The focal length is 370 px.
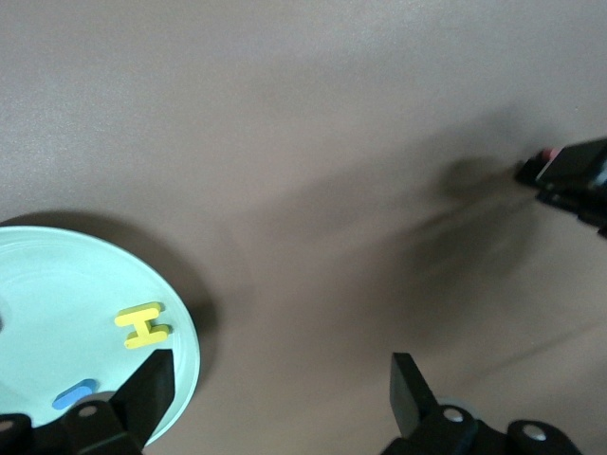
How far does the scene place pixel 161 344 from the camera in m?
0.283

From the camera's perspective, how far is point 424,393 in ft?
0.385

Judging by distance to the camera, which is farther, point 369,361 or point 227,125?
point 369,361

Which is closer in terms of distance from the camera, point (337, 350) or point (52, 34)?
point (52, 34)

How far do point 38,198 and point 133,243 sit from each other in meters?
0.064

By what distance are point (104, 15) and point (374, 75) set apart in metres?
0.171

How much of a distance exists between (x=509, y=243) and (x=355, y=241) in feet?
0.469

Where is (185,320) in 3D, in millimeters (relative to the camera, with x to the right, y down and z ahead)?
(-86, 63, 260)

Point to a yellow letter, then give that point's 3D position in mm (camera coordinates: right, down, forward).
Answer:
(142, 325), at (-120, 69, 268)

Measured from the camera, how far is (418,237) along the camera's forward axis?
0.301m

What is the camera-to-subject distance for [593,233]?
1.097 ft

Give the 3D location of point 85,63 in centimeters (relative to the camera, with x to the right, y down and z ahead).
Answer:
(-13.3, -10.2, 22.0)

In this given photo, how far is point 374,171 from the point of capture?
0.276 meters

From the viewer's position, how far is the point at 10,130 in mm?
224

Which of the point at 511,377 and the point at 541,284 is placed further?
the point at 511,377

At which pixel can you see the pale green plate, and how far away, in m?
(58, 284), 0.255 m

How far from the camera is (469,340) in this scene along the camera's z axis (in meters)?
0.349

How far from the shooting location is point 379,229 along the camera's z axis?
0.293m

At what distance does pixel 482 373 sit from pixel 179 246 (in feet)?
1.033
